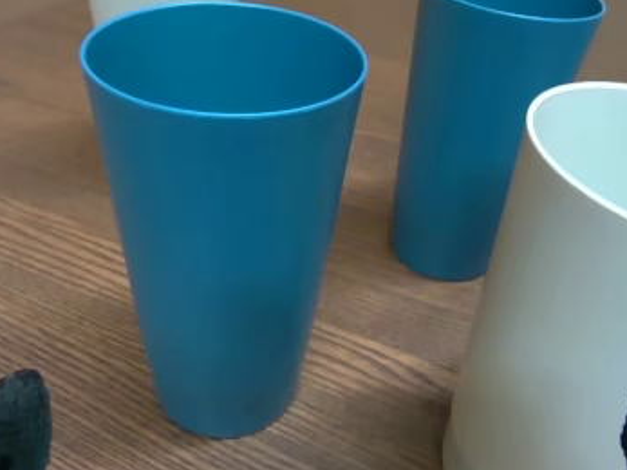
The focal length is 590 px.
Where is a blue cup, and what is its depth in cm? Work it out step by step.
Pixel: (226, 80)
Endpoints: (211, 1), (296, 388)
Size in pixels = √((296 − 211)² + (388 − 1)²) = 396 px
Actual size ≈ 16.6 cm
Distance = focal length × actual size / size in pixels = 590 × 16.6 / 396 = 24.7 cm
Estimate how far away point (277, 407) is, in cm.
26.0
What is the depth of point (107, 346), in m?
0.290
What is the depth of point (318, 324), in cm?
31.7
